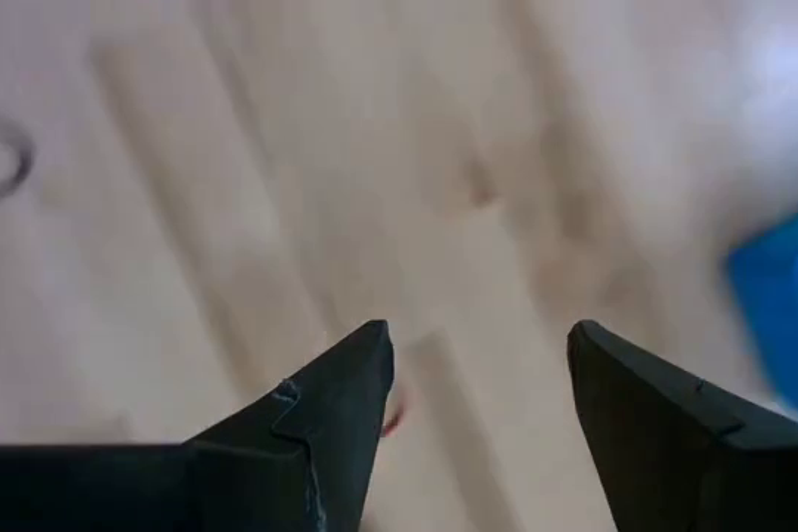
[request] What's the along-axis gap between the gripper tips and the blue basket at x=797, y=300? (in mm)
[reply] around 80 mm
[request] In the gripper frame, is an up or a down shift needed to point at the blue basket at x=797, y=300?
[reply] down
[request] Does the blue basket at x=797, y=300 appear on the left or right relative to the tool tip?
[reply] right
